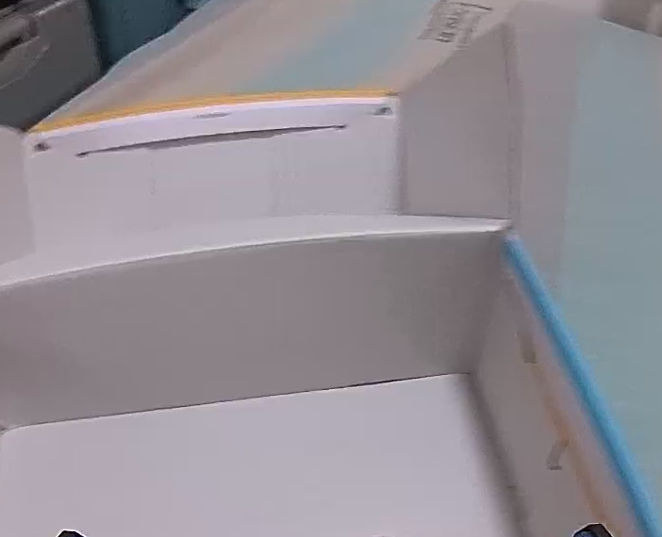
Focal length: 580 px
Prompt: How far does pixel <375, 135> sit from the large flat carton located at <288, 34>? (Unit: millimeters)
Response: 507

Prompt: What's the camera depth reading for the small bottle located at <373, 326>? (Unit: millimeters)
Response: small bottle not found

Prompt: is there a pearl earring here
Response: no

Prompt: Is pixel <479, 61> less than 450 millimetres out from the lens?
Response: yes

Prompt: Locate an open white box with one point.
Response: <239, 290>

